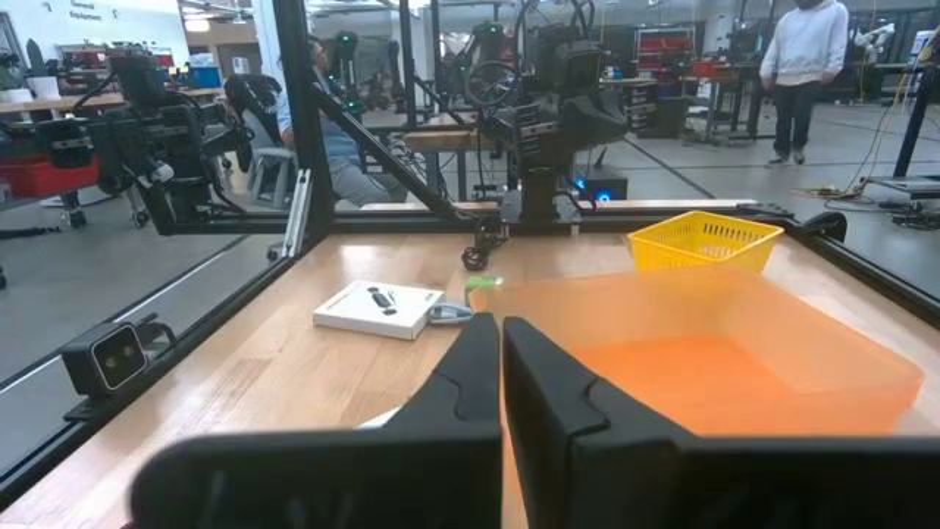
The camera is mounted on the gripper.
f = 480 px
[INFO] the white box at [379, 309] forward offset from the gripper tips along the gripper's pointing direction: 34.8 centimetres
[INFO] L/R of the white box at [379, 309] w.r.t. gripper: left
